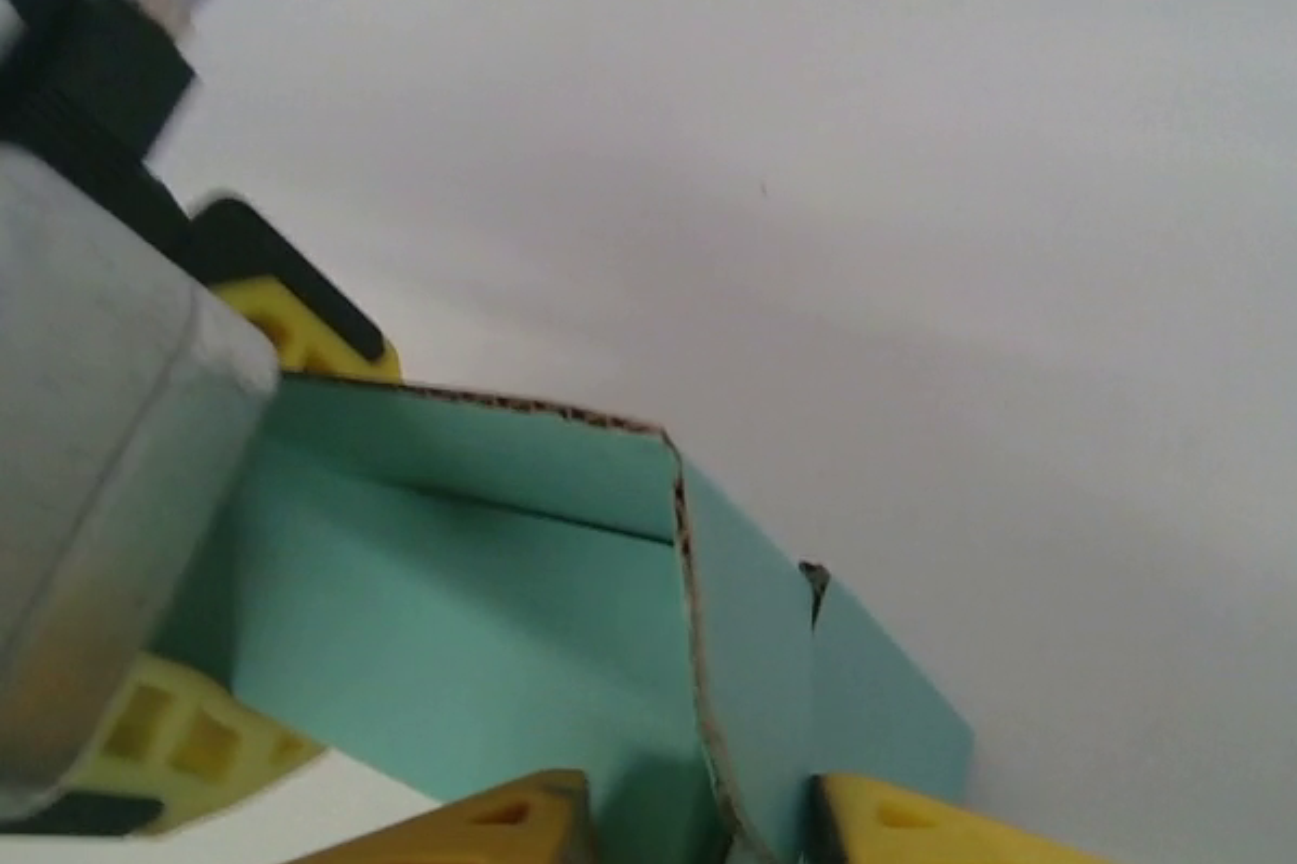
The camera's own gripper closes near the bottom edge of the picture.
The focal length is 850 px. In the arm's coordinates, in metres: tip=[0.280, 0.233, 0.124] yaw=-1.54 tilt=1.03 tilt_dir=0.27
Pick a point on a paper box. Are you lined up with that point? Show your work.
Paper box: pixel (479, 590)
Going straight down, the gripper lands at: (706, 824)
Error right in the image ≈ -0.026 m
Error up in the image ≈ 0.029 m
Image right, in the arm's axes = (cos(yaw), sin(yaw)) = (cos(-1.54), sin(-1.54)) = (0.031, -1.000)
Image up, in the arm's axes = (-sin(yaw), cos(yaw)) = (1.000, 0.031)
Move = error right × image right + error up × image up = -0.026 × (0.031, -1.000) + 0.029 × (1.000, 0.031) = (0.028, 0.027) m
Target = tip + move = (0.280, 0.233) + (0.028, 0.027) = (0.308, 0.260) m
Length of the move = √(0.028² + 0.027²) = 0.039 m
Lined up (within 0.02 m)? 0.039 ≥ 0.02, so no
